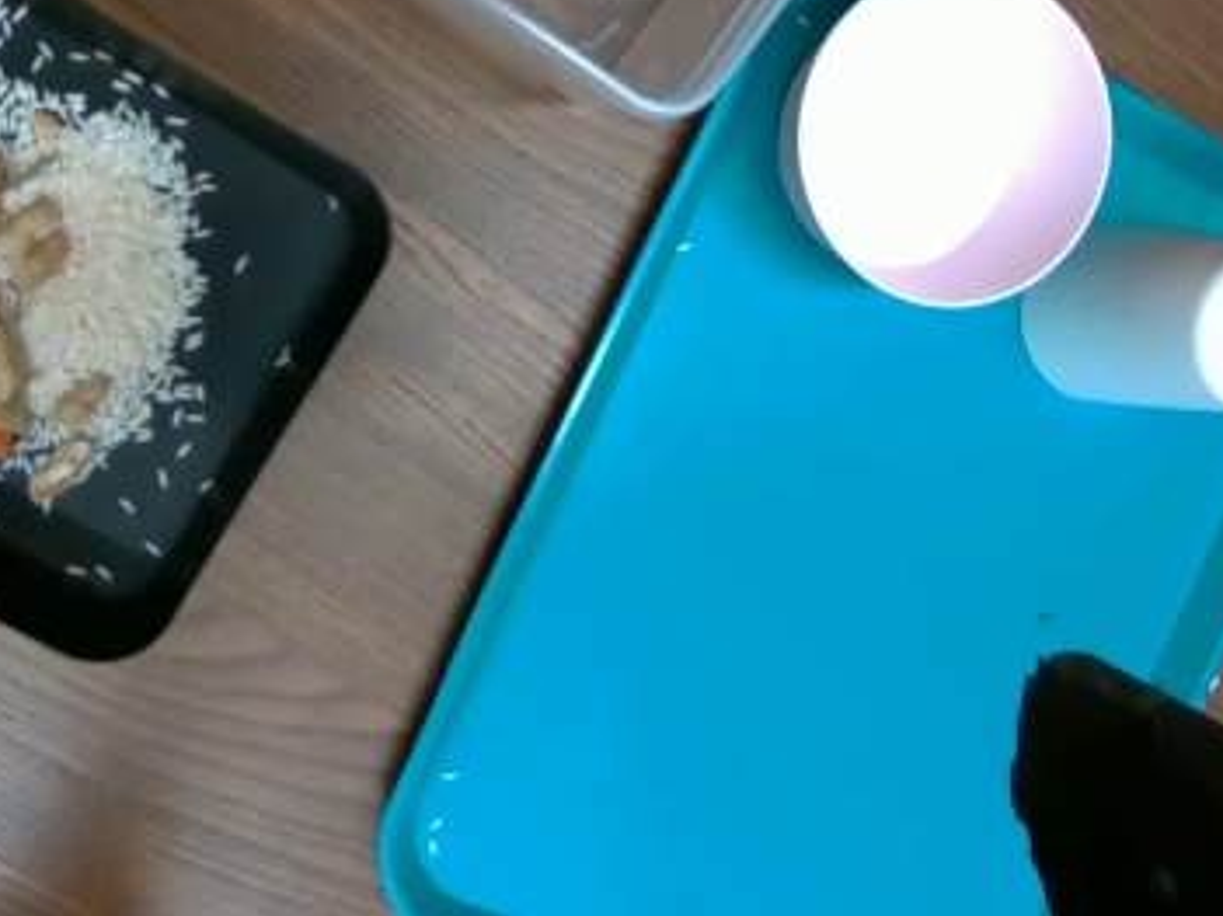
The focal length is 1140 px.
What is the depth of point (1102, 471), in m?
0.471
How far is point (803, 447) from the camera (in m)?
0.448
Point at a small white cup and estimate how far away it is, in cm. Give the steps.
Location: (1182, 322)
Edge pixels: (1173, 405), (1190, 235)
Apparent size = sqrt((1190 - 1173)**2 + (405 - 235)**2) = 171 px
Real size ~ 6.1 cm
Distance from the camera = focal length * real size / apparent size = 1140 * 6.1 / 171 = 40.7 cm
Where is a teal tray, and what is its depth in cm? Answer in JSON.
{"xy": [841, 520], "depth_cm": 45.4}
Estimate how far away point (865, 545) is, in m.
0.456
